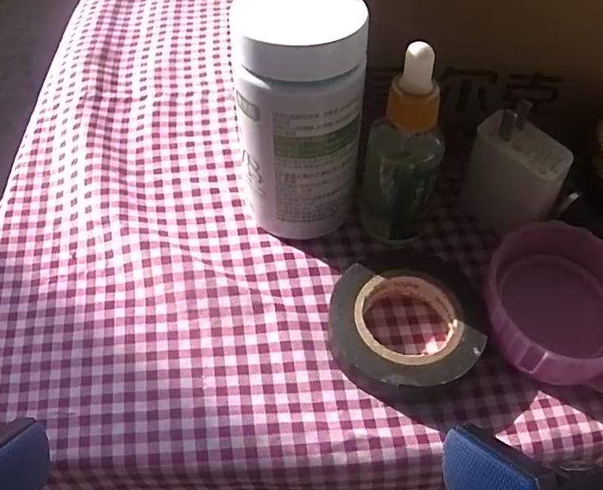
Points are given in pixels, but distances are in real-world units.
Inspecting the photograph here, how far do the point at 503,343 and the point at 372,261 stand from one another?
0.204 feet

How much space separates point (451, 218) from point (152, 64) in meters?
0.199

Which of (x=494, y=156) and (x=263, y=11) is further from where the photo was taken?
(x=494, y=156)

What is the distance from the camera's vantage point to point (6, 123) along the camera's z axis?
3.277 ft

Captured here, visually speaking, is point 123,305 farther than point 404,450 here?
Yes

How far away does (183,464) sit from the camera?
0.207 meters

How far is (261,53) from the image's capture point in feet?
0.651

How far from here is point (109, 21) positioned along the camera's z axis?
1.267 ft

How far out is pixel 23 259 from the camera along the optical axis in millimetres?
263

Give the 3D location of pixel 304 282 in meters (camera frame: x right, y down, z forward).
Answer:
(0.001, 0.016, 0.256)

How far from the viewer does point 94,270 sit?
260 mm

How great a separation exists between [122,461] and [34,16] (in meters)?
1.311

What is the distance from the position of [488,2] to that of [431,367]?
149 mm

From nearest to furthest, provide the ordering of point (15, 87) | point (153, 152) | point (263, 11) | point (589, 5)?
point (263, 11), point (589, 5), point (153, 152), point (15, 87)

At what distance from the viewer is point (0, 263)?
0.852 ft

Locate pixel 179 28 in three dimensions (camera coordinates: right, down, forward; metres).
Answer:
(-0.077, -0.142, 0.380)

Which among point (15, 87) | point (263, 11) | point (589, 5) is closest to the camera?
point (263, 11)

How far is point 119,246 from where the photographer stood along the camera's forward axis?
0.863ft

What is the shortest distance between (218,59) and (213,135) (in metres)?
0.069

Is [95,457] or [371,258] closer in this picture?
[95,457]

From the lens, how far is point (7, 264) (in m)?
0.260

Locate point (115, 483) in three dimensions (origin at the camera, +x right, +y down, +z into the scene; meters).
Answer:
(-0.068, 0.088, 0.209)

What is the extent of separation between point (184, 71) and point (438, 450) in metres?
0.252
